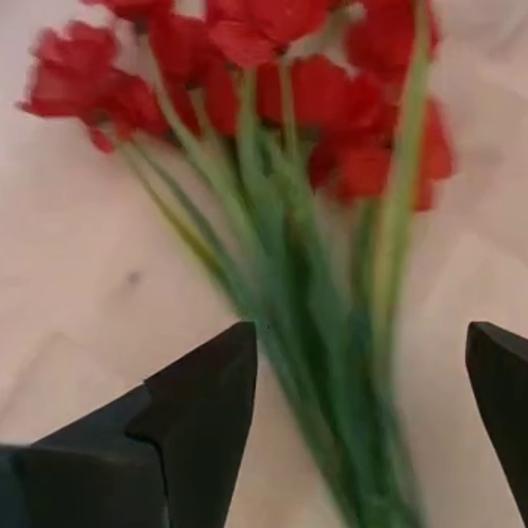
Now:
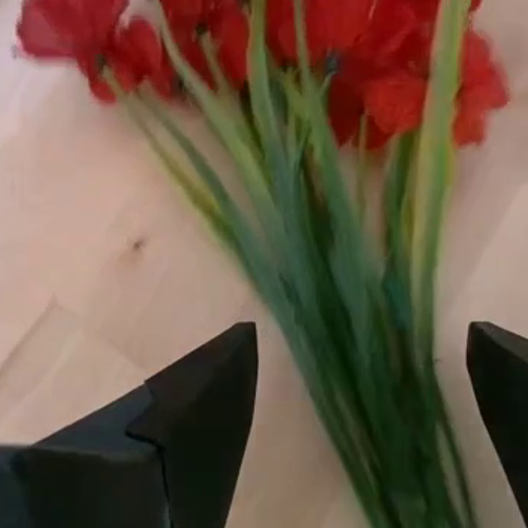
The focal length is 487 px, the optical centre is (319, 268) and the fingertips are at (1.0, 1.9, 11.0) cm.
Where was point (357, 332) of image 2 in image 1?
[331, 358]
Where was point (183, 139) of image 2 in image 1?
[173, 183]
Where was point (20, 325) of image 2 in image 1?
[25, 352]
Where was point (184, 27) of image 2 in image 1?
[175, 82]
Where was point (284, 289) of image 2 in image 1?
[268, 325]
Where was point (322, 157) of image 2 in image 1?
[304, 215]
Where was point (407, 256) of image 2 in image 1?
[371, 297]
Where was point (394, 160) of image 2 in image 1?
[362, 213]
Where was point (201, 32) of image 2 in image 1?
[191, 87]
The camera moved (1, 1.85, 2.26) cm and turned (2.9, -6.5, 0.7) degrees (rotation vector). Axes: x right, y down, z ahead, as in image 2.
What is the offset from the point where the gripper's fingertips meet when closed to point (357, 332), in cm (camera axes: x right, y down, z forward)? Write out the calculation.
Match in image 1: (331, 358)
Lens distortion: small
Corrected for the turn = (331, 358) rotated by (-2.9, 6.5, -0.7) degrees = (388, 384)
Parallax in y = 384 − 332 = 52 px
Pixels from centre = 384 − 268 = 116 px
Depth = (focal length × move down − pixels from centre × move ahead) / parallax = (487 × 1.85 − 116 × 2.26) / 52 = (900.95 − 262.16) / 52 = 638.79 / 52 = 12.3 cm
Right of the camera = (x − centre x) × depth / focal length = (357 − 319) × 12.3 / 487 = 1.0 cm
Down from the camera = (y − centre y) × depth / focal length = (332 − 268) × 12.3 / 487 = 1.6 cm
From the fingertips = (right, down, depth) − fingertips = (1.0, 1.6, 12.3) − (1.0, 1.9, 11.0) = (0.0, -0.3, 1.3) cm
Between the fingers? maybe
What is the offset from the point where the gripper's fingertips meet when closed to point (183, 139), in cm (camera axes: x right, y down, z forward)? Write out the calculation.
Match in image 1: (173, 183)
Lens distortion: small
Corrected for the turn = (173, 183) rotated by (-2.9, 6.5, -0.7) degrees = (231, 212)
Parallax in y = 212 − 139 = 73 px
Pixels from centre = 212 − 268 = -56 px
Depth = (focal length × move down − pixels from centre × move ahead) / parallax = (487 × 1.85 − (-56) × 2.26) / 73 = (900.95 − (-126.56)) / 73 = 1027.51 / 73 = 14.1 cm
Right of the camera = (x − centre x) × depth / focal length = (183 − 319) × 14.1 / 487 = -3.9 cm
Down from the camera = (y − centre y) × depth / focal length = (139 − 268) × 14.1 / 487 = -3.7 cm
From the fingertips = (right, down, depth) − fingertips = (-3.9, -3.7, 14.1) − (1.0, 1.9, 11.0) = (-4.9, -5.6, 3.1) cm
Between the fingers? no
